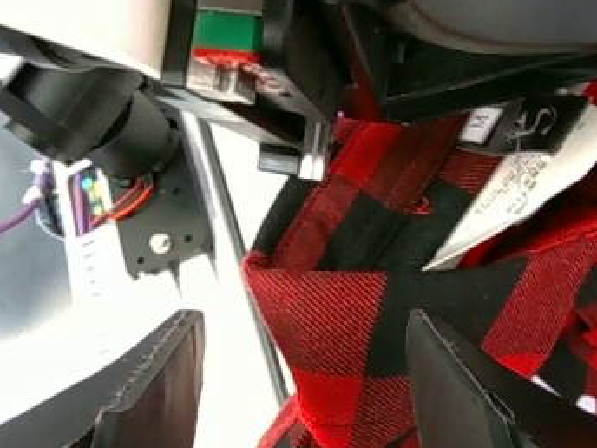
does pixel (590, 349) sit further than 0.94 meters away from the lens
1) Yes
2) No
2) No
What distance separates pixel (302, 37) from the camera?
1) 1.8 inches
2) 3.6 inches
2) 3.6 inches
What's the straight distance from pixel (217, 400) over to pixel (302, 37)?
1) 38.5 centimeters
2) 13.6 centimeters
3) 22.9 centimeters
1) 38.5 centimeters
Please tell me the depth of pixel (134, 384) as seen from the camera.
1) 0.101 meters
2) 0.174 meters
1) 0.101 meters
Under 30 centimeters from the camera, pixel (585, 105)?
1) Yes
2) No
1) Yes
